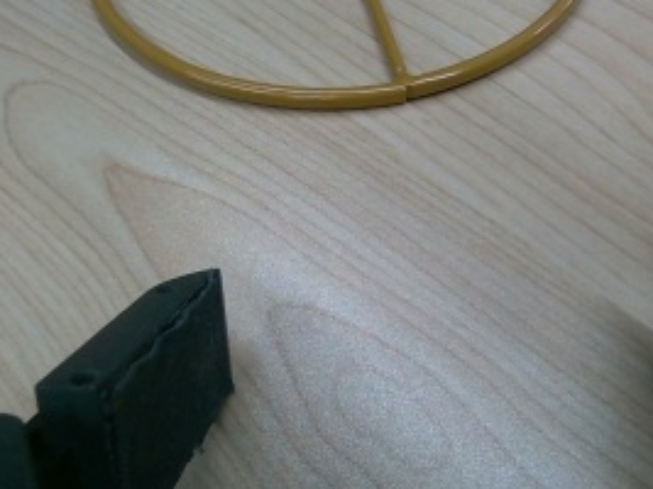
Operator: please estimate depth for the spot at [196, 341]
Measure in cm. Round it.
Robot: 8 cm.
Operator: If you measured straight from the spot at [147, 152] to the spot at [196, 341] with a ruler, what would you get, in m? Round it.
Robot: 0.07 m.
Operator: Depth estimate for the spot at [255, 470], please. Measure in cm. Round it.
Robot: 9 cm.
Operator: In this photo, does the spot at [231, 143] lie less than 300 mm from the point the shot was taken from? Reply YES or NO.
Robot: YES.
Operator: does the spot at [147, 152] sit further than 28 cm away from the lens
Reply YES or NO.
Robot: NO.
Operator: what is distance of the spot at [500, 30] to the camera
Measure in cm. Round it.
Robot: 15 cm.
